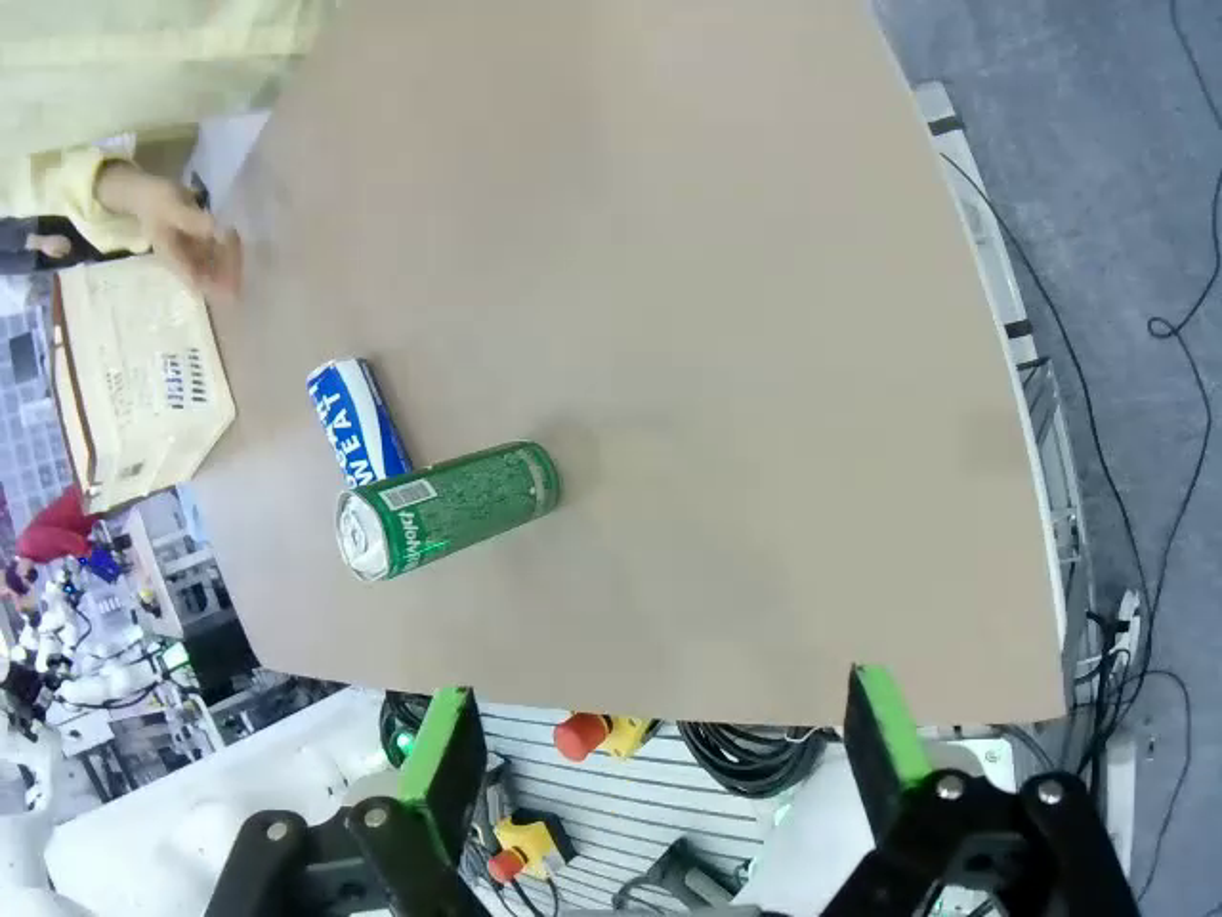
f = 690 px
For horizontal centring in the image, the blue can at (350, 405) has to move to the right.
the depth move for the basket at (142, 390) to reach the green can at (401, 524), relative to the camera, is closer
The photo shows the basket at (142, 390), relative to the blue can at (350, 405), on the left.
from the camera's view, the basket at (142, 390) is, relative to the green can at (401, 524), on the left.
